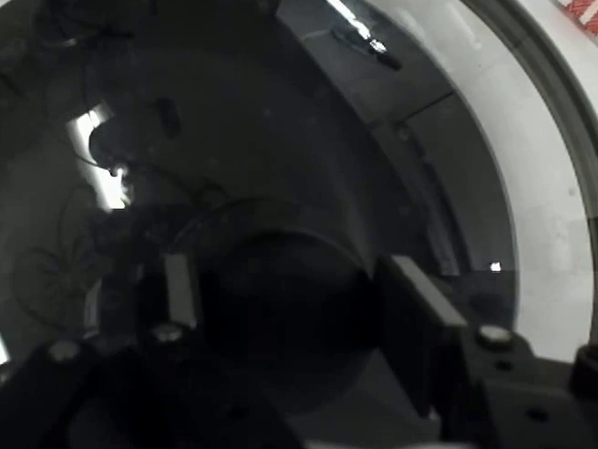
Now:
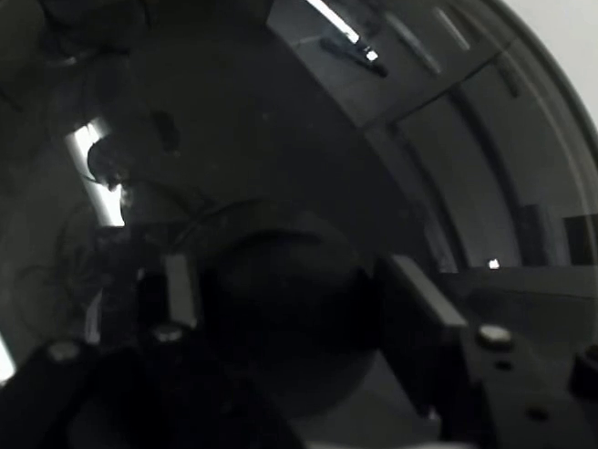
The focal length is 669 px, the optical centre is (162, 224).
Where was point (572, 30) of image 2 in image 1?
hidden
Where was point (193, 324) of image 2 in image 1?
on the gripper
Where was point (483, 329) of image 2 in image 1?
on the gripper
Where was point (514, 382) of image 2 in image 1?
on the gripper
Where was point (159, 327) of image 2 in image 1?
on the gripper
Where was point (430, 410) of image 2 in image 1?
on the gripper
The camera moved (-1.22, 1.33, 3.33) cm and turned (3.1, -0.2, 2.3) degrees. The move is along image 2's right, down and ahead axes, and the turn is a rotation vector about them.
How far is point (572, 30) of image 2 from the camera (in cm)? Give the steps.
In image 1: hidden, so can't triangulate
Depth by eye ≈ 33.1 cm
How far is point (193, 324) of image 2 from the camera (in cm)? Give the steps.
In image 1: it moves with the camera, so can't triangulate
Depth by eye ≈ 13.2 cm
